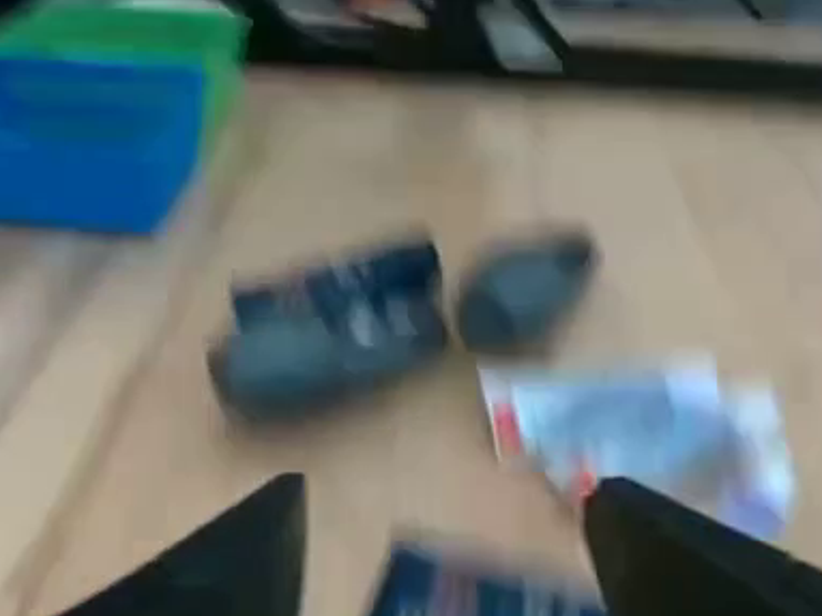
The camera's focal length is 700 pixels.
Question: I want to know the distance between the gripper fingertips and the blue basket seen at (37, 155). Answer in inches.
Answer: 12.8 inches

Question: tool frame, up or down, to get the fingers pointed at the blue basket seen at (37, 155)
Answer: up

